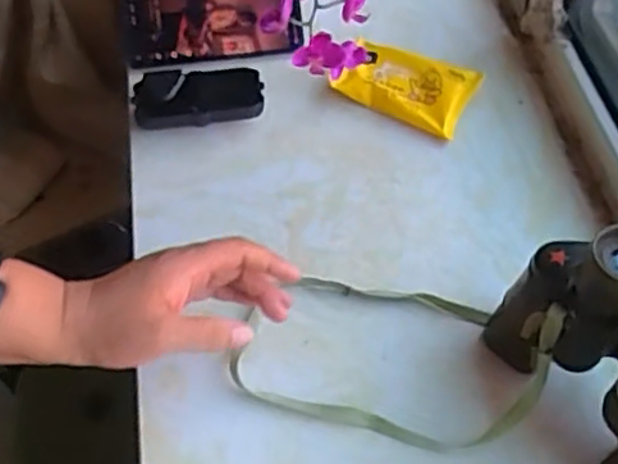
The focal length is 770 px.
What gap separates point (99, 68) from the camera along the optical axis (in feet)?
3.655

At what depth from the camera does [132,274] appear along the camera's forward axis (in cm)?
45.0

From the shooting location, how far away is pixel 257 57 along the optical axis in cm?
71.5

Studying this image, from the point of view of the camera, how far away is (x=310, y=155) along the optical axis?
2.141 ft

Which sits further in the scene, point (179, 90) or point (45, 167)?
point (45, 167)

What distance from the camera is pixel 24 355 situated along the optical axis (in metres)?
0.439

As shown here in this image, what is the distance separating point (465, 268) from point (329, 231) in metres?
0.108

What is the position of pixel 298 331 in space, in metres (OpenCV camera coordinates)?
(-0.007, 0.070, 0.547)

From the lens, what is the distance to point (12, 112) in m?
1.168

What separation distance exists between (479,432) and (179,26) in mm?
447

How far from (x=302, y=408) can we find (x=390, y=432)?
6.0 centimetres

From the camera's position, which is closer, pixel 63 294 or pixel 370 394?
pixel 63 294

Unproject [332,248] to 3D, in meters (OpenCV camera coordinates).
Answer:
(0.018, 0.012, 0.603)

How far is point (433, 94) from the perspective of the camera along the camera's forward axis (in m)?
0.679

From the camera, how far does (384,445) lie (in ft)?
1.650

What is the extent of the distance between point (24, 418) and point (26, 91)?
0.470 metres

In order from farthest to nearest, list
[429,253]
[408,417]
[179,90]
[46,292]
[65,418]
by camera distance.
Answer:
1. [65,418]
2. [179,90]
3. [429,253]
4. [408,417]
5. [46,292]

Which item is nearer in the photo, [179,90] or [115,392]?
[179,90]

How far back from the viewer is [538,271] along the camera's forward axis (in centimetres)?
47.6

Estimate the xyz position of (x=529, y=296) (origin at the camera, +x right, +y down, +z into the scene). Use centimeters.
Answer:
(13.8, 4.1, 48.9)

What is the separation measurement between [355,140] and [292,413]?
25.2 centimetres

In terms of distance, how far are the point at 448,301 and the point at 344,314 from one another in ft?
0.250

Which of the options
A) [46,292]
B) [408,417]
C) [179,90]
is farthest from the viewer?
[179,90]
